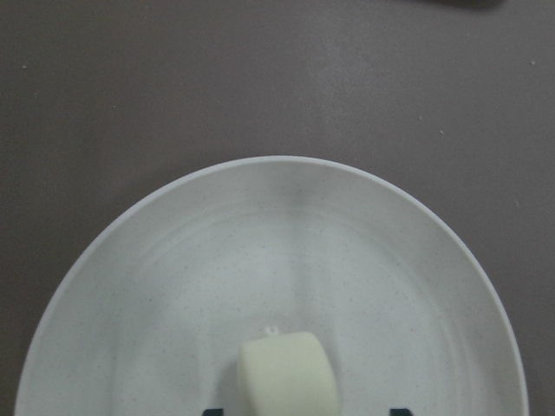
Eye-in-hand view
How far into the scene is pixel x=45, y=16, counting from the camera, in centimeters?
21.3
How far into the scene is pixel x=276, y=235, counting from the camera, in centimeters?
19.3
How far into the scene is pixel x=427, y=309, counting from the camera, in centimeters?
19.1
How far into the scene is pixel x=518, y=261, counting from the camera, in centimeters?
21.8
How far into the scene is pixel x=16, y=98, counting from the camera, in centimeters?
19.8
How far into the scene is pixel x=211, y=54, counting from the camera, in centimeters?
22.2
